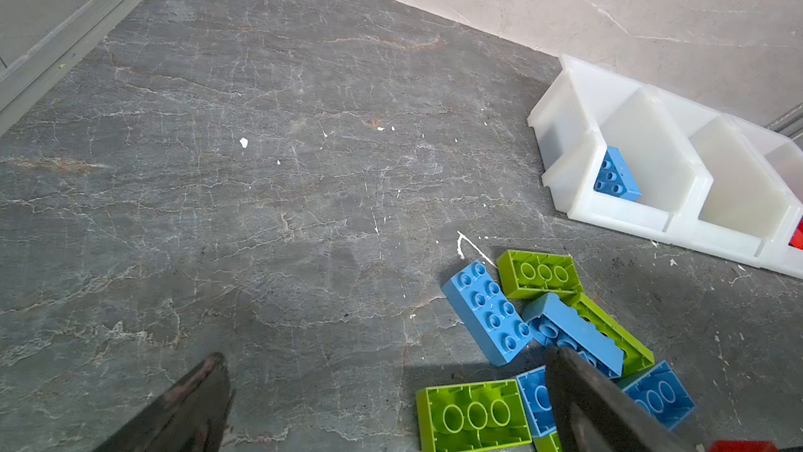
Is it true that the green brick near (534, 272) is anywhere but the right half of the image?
no
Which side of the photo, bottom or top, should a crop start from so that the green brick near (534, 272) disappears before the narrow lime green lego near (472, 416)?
top
